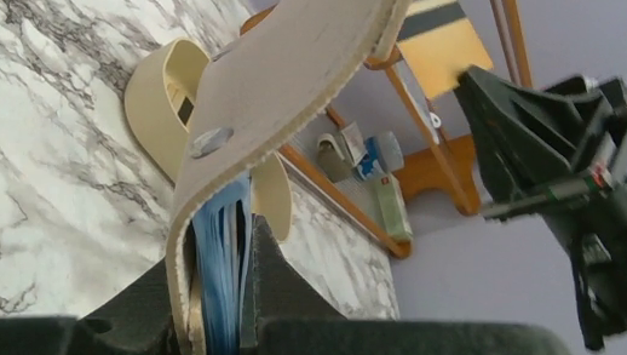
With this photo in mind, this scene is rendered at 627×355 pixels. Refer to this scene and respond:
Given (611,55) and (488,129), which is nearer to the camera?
(488,129)

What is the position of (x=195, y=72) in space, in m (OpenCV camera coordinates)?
(-0.102, -0.090, 0.437)

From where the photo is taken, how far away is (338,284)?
0.671 m

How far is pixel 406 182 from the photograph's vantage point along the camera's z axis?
993mm

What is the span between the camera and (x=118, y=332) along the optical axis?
0.217 feet

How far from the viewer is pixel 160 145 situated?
0.366 m

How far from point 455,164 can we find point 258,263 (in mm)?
921

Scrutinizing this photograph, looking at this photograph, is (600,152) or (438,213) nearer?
(600,152)

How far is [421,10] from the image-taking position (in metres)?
0.310

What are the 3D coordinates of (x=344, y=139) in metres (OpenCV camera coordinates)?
(0.040, -0.053, 0.738)

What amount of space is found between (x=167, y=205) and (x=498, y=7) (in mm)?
418

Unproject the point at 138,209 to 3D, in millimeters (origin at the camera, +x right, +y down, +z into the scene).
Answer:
(-121, 22, 350)

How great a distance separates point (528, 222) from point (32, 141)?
816mm

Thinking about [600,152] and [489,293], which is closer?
[600,152]

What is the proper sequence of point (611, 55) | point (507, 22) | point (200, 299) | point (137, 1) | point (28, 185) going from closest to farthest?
point (200, 299) < point (28, 185) < point (137, 1) < point (507, 22) < point (611, 55)

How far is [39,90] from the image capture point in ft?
0.972

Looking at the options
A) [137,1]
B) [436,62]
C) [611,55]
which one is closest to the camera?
[436,62]

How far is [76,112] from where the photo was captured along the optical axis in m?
0.323

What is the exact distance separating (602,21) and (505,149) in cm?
65.6

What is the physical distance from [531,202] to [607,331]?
11.6 cm

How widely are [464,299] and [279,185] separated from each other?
516 millimetres

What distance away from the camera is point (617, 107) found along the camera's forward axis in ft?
1.229

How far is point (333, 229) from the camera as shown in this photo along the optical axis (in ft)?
2.375
